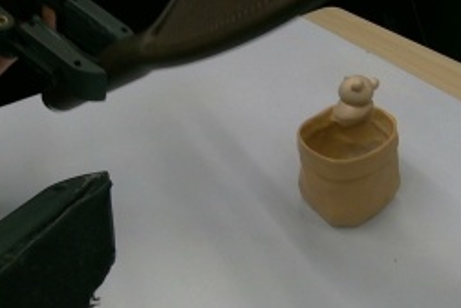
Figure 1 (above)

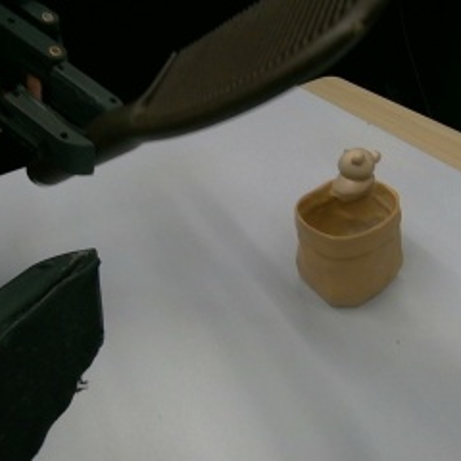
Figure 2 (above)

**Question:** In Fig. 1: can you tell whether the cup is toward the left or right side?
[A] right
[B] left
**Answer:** [A] right

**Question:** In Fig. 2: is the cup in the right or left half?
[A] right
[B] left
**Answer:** [A] right

